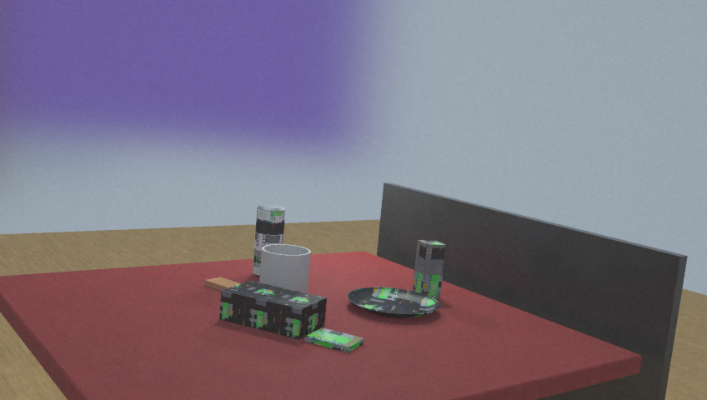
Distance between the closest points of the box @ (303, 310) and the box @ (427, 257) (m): 0.264 meters
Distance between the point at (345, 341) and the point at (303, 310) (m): 0.075 meters
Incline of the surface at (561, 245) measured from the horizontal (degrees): 90°
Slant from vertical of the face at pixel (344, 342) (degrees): 88°
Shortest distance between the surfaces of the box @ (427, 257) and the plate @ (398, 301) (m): 0.014 meters
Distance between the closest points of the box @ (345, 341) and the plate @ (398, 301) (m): 0.116 meters
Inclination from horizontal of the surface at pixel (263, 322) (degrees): 90°
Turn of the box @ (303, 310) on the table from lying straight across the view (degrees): 25°
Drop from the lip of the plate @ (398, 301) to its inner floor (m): 0.012 meters
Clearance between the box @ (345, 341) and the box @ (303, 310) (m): 0.010 meters
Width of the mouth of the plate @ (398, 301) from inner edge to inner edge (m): 0.155 meters
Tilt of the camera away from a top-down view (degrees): 82°
